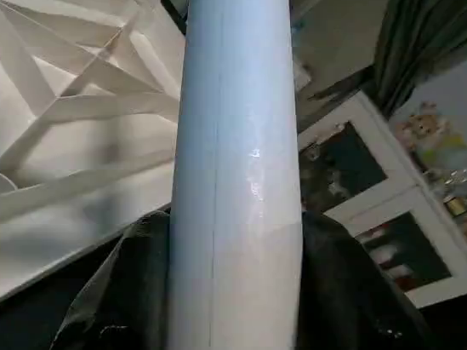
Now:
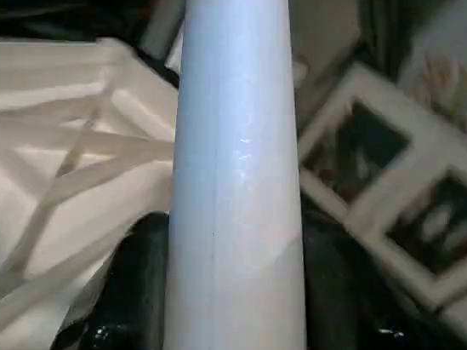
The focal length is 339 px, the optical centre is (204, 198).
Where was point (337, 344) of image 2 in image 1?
on the gripper
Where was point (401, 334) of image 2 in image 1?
on the gripper
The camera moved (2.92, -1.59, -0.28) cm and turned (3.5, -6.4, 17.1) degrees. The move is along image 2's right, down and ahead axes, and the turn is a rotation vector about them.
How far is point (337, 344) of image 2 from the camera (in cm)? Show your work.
Match in image 1: it moves with the camera, so can't triangulate
Estimated depth ~ 7.2 cm
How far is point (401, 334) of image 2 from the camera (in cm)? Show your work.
Match in image 1: it moves with the camera, so can't triangulate
Estimated depth ~ 6.0 cm
